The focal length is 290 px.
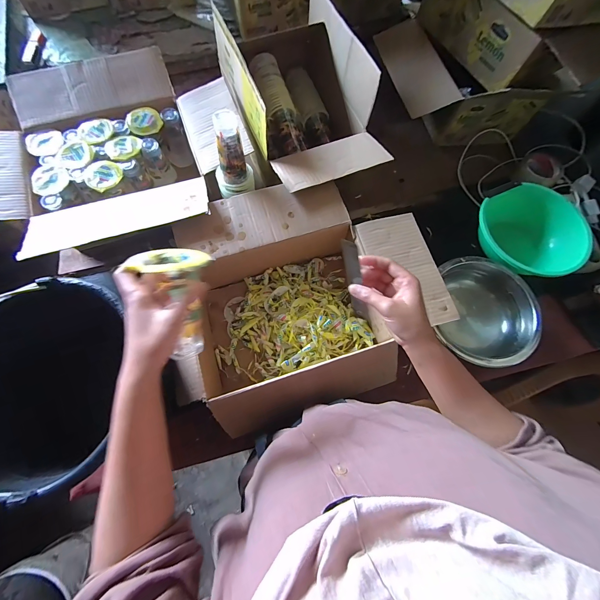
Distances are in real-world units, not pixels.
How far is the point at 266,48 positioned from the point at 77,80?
468 millimetres

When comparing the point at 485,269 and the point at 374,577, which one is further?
the point at 485,269

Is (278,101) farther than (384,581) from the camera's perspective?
Yes

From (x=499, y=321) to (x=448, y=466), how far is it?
0.502 meters

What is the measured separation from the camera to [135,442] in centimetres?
26.6

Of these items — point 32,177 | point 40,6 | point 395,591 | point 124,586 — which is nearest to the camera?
point 395,591

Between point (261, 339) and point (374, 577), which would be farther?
point (261, 339)

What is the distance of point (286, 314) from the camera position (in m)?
0.579

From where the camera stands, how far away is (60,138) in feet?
2.021

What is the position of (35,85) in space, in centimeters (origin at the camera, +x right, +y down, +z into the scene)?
(-58.1, -47.0, 61.7)

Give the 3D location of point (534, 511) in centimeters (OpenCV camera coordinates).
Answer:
(15.1, 13.6, 18.9)

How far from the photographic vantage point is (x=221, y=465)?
3.819 ft

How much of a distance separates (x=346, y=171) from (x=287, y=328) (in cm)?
33.3

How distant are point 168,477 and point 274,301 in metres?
0.369

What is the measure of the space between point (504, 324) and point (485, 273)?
114mm

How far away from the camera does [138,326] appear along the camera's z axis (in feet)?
0.914

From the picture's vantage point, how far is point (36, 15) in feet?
2.799

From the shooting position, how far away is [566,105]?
800mm

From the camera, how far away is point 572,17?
1.785ft

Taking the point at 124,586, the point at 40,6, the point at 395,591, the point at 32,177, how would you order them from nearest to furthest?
the point at 395,591, the point at 124,586, the point at 32,177, the point at 40,6

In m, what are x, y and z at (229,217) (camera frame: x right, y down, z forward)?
(-0.136, -0.158, 0.548)

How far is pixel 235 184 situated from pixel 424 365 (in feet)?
1.549

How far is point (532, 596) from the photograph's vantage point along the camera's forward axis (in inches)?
6.01
